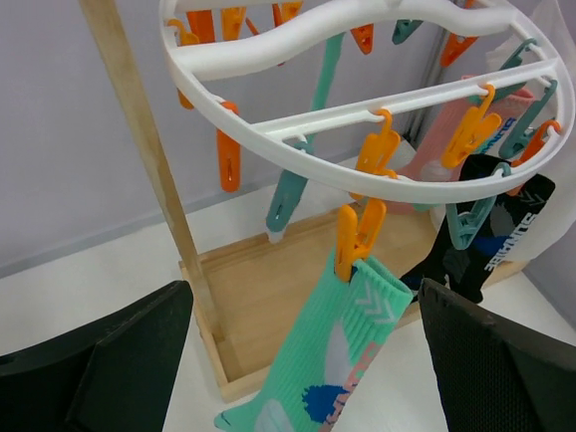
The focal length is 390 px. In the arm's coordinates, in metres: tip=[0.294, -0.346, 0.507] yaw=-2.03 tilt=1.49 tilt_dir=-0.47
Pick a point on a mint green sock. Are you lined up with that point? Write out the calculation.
Mint green sock: pixel (324, 378)
Where the gripper would land if lowered straight down: (291, 397)
Error right in the image ≈ 0.021 m
Error up in the image ≈ 0.005 m
Image right, in the arm's axes = (cos(yaw), sin(yaw)) = (cos(-2.03), sin(-2.03)) = (-0.443, -0.896)
Image up, in the arm's axes = (-sin(yaw), cos(yaw)) = (0.896, -0.443)
Move = error right × image right + error up × image up = 0.021 × (-0.443, -0.896) + 0.005 × (0.896, -0.443) = (-0.005, -0.021) m
Target = tip + move = (0.294, -0.346) + (-0.005, -0.021) = (0.289, -0.367) m
Distance to move = √((-0.005)² + (-0.021)²) = 0.022 m
Lined up (within 0.02 m)? 0.022 ≥ 0.02, so no
